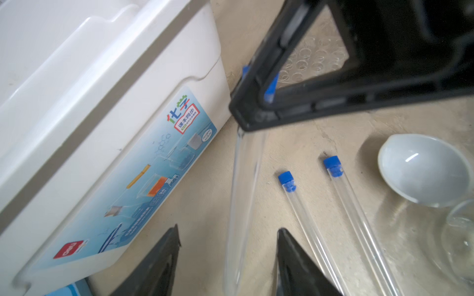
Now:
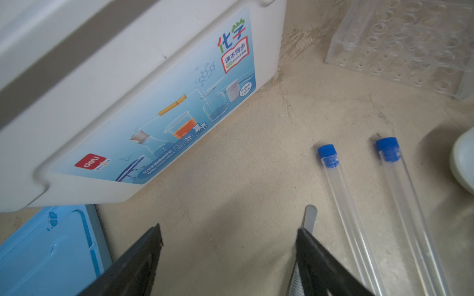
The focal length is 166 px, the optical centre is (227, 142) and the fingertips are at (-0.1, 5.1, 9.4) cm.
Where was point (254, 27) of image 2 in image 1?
[198, 94]
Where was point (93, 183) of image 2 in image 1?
[75, 264]
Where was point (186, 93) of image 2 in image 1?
[149, 162]
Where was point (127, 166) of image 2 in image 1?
[107, 237]
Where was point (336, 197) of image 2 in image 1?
[299, 218]
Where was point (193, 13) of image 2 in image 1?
[136, 113]
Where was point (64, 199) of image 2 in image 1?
[49, 287]
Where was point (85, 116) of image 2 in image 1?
[55, 219]
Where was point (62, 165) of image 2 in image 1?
[41, 263]
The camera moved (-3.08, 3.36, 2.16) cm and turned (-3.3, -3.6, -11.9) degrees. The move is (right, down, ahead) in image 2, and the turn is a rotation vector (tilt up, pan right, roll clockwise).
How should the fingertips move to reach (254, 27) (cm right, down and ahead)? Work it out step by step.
Match in image 1: (198, 94)
Lens distortion: small
Without the rotation = (198, 94) rotated by (3.3, 3.6, 11.9) degrees = (220, 80)
Parallax in y = 80 - 27 = 53 px
Pixels from centre = 80 - 142 = -62 px
Depth = (focal length * move down - pixels from centre * move ahead) / parallax = (166 * 3.36 - (-62) * 2.16) / 53 = (557.76 - (-133.92)) / 53 = 691.68 / 53 = 13.1 cm
Right of the camera ≈ 2.2 cm
Down from the camera ≈ -8.6 cm
From the fingertips = (right, down, depth) - fingertips = (2.2, -8.6, 13.1) - (-0.1, 5.1, 9.4) = (2.3, -13.7, 3.7) cm
Is that point where the fingertips would close? no
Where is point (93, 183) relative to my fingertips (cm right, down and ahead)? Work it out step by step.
Match in image 1: (75, 264)
Lens distortion: small, but non-square pixels can throw off triangulation
Depth ≈ 15.2 cm
Right of the camera ≈ -12.3 cm
Down from the camera ≈ 3.5 cm
From the fingertips = (right, down, depth) - fingertips = (-12.3, 3.5, 15.2) - (-0.1, 5.1, 9.4) = (-12.2, -1.6, 5.8) cm
Is that point where the fingertips would close? no
